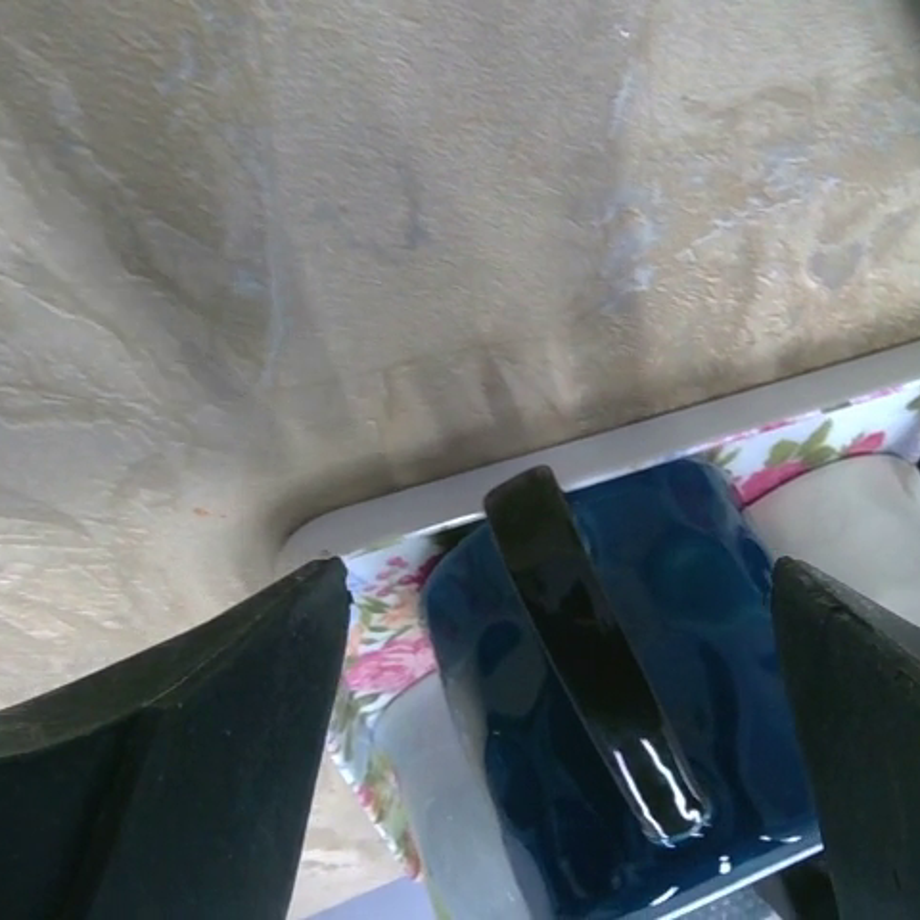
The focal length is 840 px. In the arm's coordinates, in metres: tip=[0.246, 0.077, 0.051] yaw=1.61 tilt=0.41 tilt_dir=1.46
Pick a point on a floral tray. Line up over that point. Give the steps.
Floral tray: at (378, 662)
Spot straight below the gripper: (555, 618)
Gap right in the image ≈ -0.033 m
Gap up in the image ≈ -0.084 m
Image right, in the arm's axes = (cos(yaw), sin(yaw)) = (cos(1.61), sin(1.61)) = (-0.039, 0.999)
Image up, in the arm's axes = (-sin(yaw), cos(yaw)) = (-0.999, -0.039)
Move = gap right · image right + gap up · image up = -0.033 · (-0.039, 0.999) + (-0.084) · (-0.999, -0.039) = (0.085, -0.030) m
Goal = tip + move = (0.246, 0.077) + (0.085, -0.030) = (0.331, 0.047) m
Distance to move = √(0.085² + (-0.030)²) = 0.090 m
Lined up before moving (within 0.02 m)? 0.090 ≥ 0.02, so no
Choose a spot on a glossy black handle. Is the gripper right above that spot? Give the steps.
Glossy black handle: at (591, 654)
Spot straight below the gripper: (555, 618)
Gap right in the image ≈ 0.003 m
Gap up in the image ≈ 0.000 m
Image right, in the arm's axes = (cos(yaw), sin(yaw)) = (cos(1.61), sin(1.61)) = (-0.039, 0.999)
Image up, in the arm's axes = (-sin(yaw), cos(yaw)) = (-0.999, -0.039)
Move = gap right · image right + gap up · image up = 0.003 · (-0.039, 0.999) + 0.000 · (-0.999, -0.039) = (0.000, 0.003) m
Goal = tip + move = (0.246, 0.077) + (0.000, 0.003) = (0.246, 0.080) m
Distance to move = √(0.000² + 0.003²) = 0.003 m
Lined up (within 0.02 m)? 0.003 < 0.02, so yes
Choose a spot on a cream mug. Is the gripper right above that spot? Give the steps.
Cream mug: at (871, 556)
Spot straight below the gripper: (555, 618)
Gap right in the image ≈ 0.099 m
Gap up in the image ≈ -0.057 m (measured parallel to the ground, though from here the point appears above the landing spot)
Image right, in the arm's axes = (cos(yaw), sin(yaw)) = (cos(1.61), sin(1.61)) = (-0.039, 0.999)
Image up, in the arm's axes = (-sin(yaw), cos(yaw)) = (-0.999, -0.039)
Move = gap right · image right + gap up · image up = 0.099 · (-0.039, 0.999) + (-0.057) · (-0.999, -0.039) = (0.053, 0.101) m
Goal = tip + move = (0.246, 0.077) + (0.053, 0.101) = (0.299, 0.178) m
Distance to move = √(0.053² + 0.101²) = 0.114 m
Lined up (within 0.02 m)? 0.114 ≥ 0.02, so no
